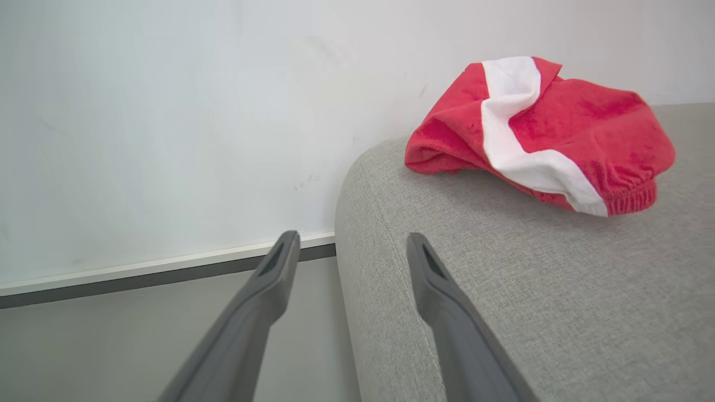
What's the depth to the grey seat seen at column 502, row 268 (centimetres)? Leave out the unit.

17.6

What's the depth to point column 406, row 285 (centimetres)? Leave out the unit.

19.9

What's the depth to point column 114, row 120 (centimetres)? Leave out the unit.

40.5

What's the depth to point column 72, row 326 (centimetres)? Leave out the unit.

53.1

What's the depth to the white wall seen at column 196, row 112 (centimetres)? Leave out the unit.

42.2

